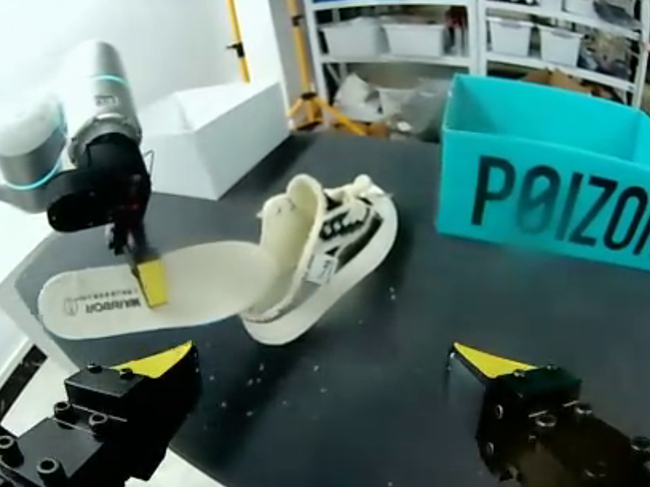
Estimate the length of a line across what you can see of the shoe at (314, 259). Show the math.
Physical span ~ 13.6 cm
Endpoints: (265, 205), (345, 293)
Span in the image = sqrt((345 - 265)**2 + (293 - 205)**2) = 119 px
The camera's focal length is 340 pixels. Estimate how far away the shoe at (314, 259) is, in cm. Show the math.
Depth = focal length * physical span / span in the image = 340 * 13.6 / 119 = 38.9 cm
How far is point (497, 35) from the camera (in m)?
1.658
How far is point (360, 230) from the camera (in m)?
0.396
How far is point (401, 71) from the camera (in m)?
2.347
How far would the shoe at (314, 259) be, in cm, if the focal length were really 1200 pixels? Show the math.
Depth = focal length * physical span / span in the image = 1200 * 13.6 / 119 = 137.1 cm
